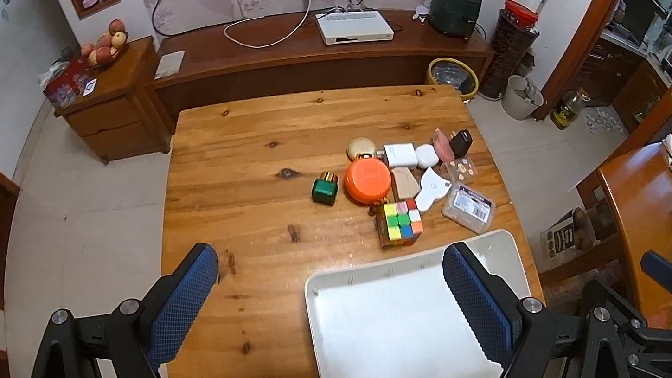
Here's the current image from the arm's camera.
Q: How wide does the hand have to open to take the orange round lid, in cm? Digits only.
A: 7.5
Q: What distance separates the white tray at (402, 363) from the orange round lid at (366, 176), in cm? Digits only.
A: 29.6
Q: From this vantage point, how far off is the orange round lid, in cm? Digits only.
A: 44.7
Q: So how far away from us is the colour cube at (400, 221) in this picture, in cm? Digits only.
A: 39.6
